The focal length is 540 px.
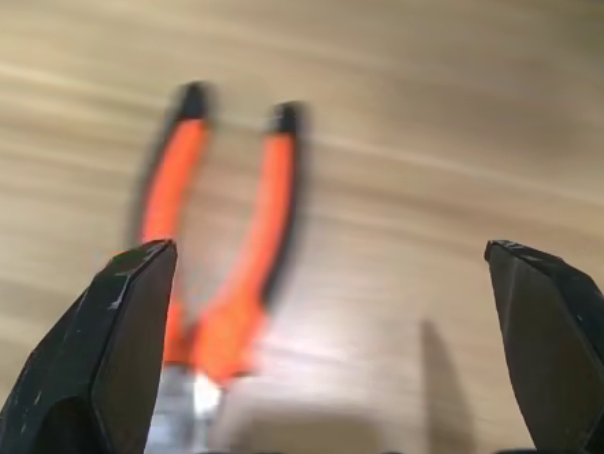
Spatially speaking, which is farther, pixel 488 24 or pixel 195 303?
pixel 488 24

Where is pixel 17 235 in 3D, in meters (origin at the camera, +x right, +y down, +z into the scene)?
(-0.099, 0.003, 0.185)

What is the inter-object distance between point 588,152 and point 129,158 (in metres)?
0.17

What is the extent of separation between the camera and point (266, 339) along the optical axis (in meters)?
0.18

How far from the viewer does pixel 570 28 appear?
0.22 m

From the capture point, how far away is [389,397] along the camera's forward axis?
0.17 m

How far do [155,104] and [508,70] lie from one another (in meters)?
0.14

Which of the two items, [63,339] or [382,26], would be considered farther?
[382,26]

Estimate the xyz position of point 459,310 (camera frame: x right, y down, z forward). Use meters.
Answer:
(0.052, 0.028, 0.181)

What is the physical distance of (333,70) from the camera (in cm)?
21.3

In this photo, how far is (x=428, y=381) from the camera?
0.17 meters

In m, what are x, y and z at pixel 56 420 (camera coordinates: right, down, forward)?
(-0.033, 0.026, 0.072)

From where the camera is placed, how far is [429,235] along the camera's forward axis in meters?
0.19

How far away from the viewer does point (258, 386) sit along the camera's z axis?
170mm

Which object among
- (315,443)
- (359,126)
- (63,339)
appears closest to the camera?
(63,339)

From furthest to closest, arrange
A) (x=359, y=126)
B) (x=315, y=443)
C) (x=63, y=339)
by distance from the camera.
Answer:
(x=359, y=126), (x=315, y=443), (x=63, y=339)

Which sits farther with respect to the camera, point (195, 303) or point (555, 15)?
point (555, 15)

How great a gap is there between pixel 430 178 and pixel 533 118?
0.05 metres

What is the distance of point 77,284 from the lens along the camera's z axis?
180 millimetres

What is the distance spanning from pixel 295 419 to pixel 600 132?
0.15m

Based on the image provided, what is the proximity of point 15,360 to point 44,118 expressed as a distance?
0.09 metres

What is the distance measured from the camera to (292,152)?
0.643 ft

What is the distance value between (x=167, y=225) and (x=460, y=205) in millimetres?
103
